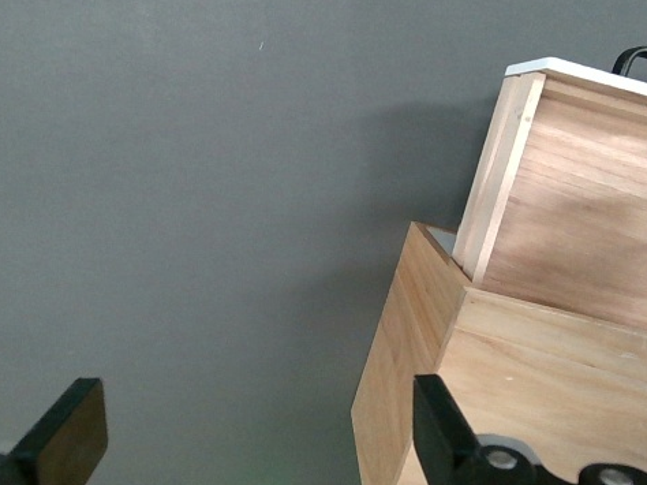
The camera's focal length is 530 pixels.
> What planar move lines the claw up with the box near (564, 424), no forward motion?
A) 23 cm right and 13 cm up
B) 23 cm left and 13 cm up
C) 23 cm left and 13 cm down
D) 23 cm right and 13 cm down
D
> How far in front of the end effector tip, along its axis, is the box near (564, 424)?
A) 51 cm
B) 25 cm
B
